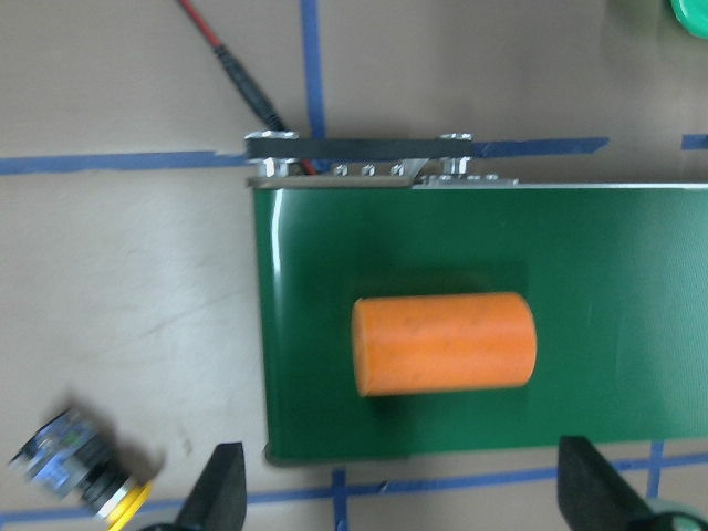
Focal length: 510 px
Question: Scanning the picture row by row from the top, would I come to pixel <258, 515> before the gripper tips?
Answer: no

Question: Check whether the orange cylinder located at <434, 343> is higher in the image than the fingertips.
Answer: yes

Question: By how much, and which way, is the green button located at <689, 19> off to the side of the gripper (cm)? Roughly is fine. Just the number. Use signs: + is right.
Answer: 18

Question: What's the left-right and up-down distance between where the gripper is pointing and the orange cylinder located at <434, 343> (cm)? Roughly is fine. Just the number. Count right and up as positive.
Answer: (2, 2)

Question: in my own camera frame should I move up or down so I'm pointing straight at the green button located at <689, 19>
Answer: up

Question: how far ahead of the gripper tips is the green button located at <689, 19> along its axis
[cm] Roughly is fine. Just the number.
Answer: 16

